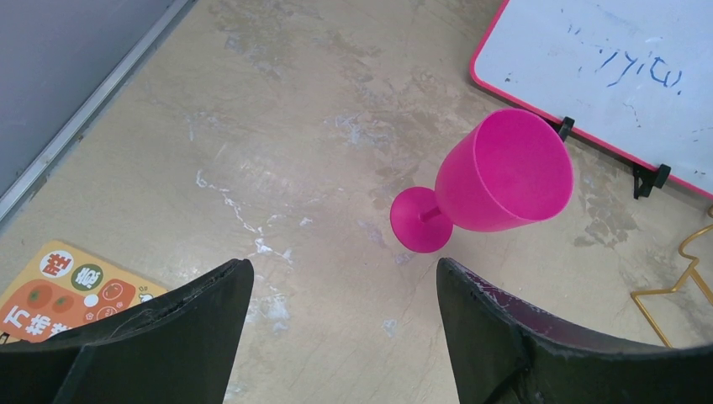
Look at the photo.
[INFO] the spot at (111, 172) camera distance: 32.8 cm
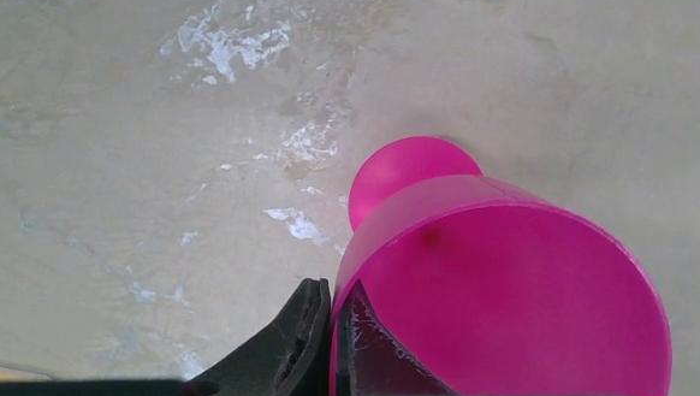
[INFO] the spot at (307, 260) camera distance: 32.1 cm
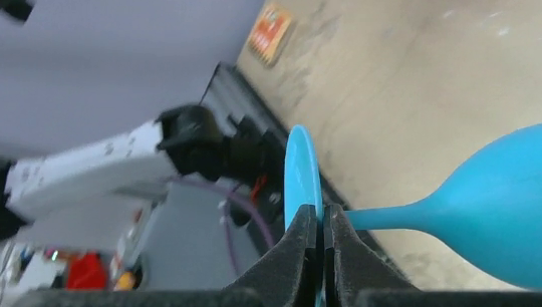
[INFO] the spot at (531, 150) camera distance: 15.8 cm
